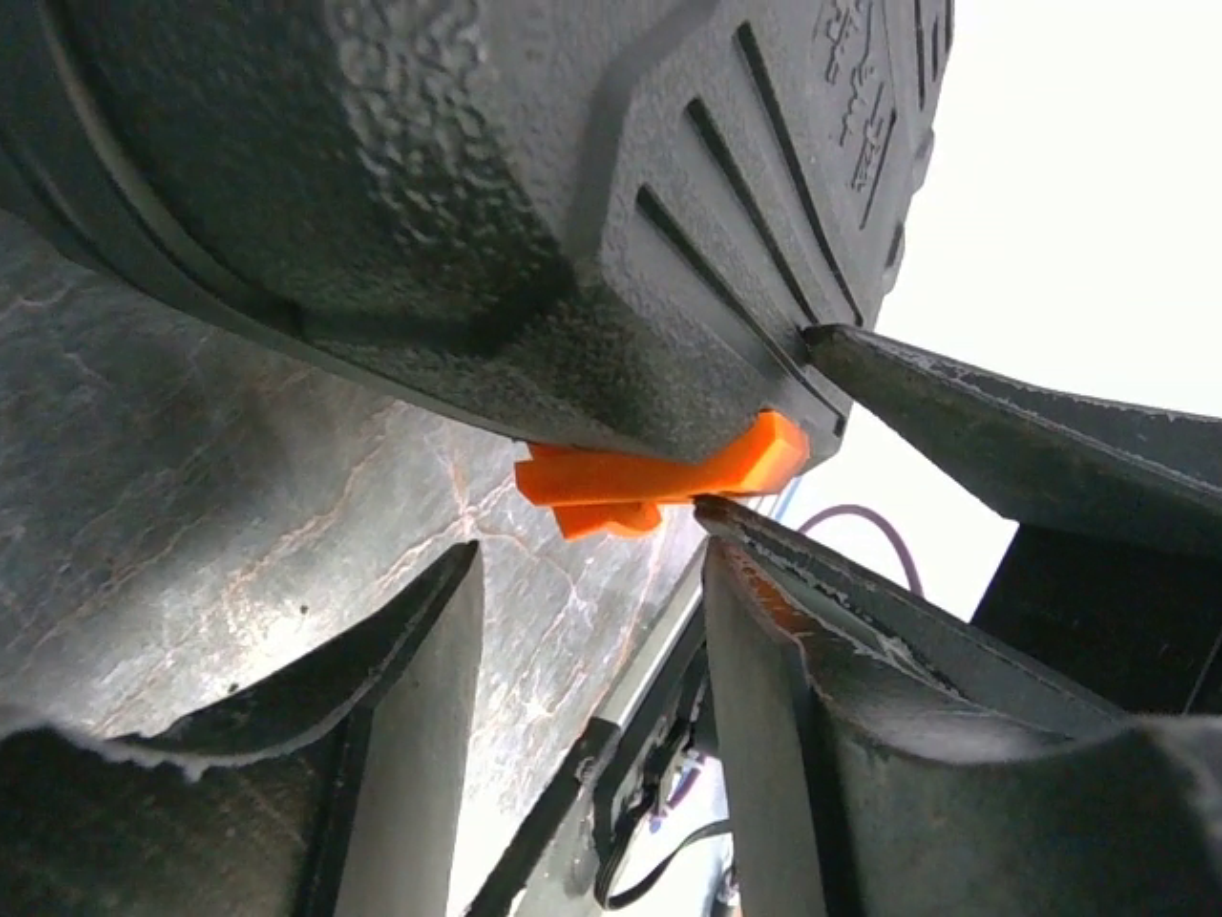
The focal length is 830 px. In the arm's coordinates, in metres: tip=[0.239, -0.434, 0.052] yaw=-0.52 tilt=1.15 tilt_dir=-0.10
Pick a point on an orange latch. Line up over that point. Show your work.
Orange latch: at (606, 491)
Where the gripper would land: (400, 507)
Gap right in the picture ≈ 0.000 m
Gap up in the picture ≈ 0.016 m
Picture right, in the arm's axes = (cos(yaw), sin(yaw)) = (cos(-0.52), sin(-0.52)) = (0.868, -0.497)
Picture up, in the arm's axes = (-sin(yaw), cos(yaw)) = (0.497, 0.868)
Move = gap right * picture right + gap up * picture up = 0.000 * (0.868, -0.497) + 0.016 * (0.497, 0.868) = (0.008, 0.014) m
Target = tip + move = (0.239, -0.434) + (0.008, 0.014) = (0.247, -0.420) m
Length of the move = sqrt(0.008^2 + 0.014^2) = 0.016 m
Lined up before moving (within 0.02 m)? 0.016 < 0.02, so yes
